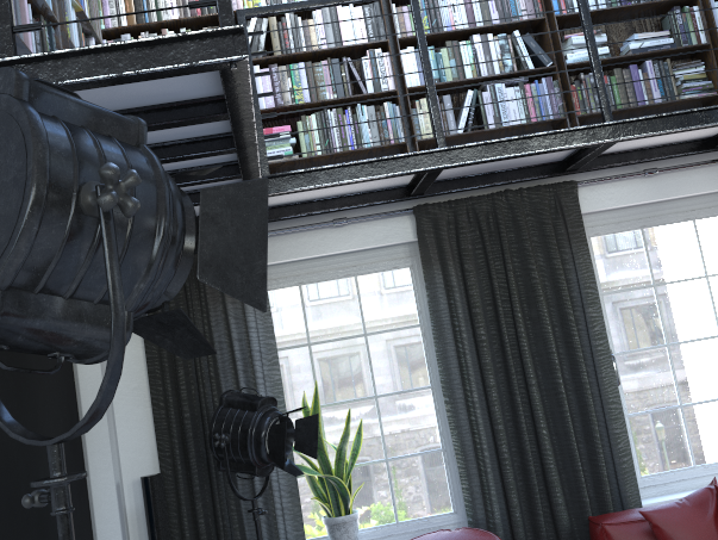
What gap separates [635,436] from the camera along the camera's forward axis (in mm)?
6043

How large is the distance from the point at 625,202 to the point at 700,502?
5.46ft

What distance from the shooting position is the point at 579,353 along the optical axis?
5.77m

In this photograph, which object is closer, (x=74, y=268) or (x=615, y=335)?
(x=74, y=268)

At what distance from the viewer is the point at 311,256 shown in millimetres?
5896

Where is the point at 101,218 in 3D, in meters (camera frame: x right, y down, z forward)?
(-0.33, -0.07, 1.35)

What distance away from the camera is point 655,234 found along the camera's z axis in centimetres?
616

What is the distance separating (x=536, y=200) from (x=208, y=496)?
2363 millimetres

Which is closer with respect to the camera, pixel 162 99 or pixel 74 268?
pixel 74 268

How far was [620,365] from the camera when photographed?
6072 millimetres

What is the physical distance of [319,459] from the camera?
5.64 meters

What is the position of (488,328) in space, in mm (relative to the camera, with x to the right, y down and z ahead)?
(706, 312, 5812)

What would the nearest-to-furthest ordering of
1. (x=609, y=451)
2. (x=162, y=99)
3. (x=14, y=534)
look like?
(x=162, y=99) < (x=14, y=534) < (x=609, y=451)

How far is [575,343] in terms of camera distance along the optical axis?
18.9 feet

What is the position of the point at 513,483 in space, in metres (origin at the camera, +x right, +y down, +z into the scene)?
(0.81, 1.11, 5.71)

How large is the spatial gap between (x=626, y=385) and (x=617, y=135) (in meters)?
1.64

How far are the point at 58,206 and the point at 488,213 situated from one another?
15.3ft

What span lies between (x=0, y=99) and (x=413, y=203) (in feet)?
15.1

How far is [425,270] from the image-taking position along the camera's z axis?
19.1ft

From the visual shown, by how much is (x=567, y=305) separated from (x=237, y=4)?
2445 millimetres

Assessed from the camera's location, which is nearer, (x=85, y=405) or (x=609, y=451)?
(x=85, y=405)

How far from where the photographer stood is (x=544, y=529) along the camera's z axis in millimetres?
5686

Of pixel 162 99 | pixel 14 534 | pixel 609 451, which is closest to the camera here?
pixel 162 99
